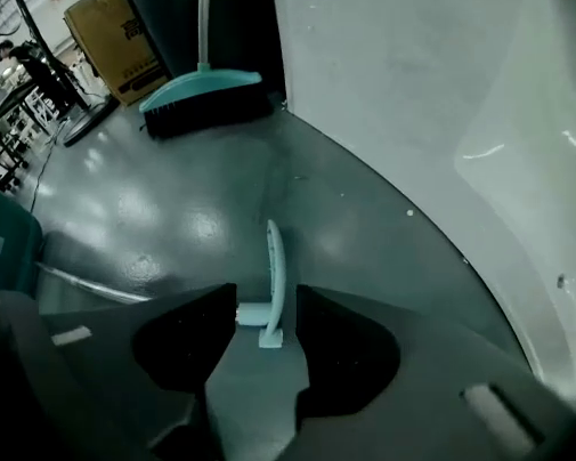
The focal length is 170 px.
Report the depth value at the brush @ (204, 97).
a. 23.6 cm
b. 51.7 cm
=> a
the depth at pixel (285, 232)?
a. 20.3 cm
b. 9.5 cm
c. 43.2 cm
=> a
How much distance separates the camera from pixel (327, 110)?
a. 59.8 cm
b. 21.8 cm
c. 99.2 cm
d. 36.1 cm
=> b
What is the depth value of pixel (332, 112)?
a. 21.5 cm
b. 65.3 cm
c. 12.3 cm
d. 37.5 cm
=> a
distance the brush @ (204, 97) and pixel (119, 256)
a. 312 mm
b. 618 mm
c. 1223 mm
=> a
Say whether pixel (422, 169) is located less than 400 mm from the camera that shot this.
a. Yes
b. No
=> a
